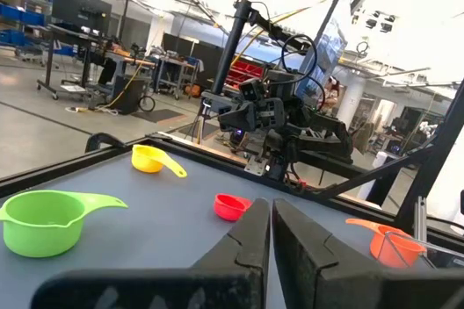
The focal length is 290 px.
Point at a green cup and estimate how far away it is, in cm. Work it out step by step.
Pixel: (40, 215)
Endpoints: (60, 191), (60, 253)
Size in pixels = 253 - 191 = 62 px
Actual size ≈ 7.6 cm
Distance from the camera = focal length · actual size / size in pixels = 290 · 7.6 / 62 = 35.5 cm
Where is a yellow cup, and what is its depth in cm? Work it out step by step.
Pixel: (149, 158)
Endpoints: (132, 157), (177, 163)
Size in pixels = √((177 - 132)² + (163 - 157)²) = 45 px
Actual size ≈ 9.9 cm
Distance from the camera = focal length · actual size / size in pixels = 290 · 9.9 / 45 = 63.8 cm
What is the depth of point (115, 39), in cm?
439.7
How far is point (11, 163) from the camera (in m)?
2.20
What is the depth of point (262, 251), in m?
0.07
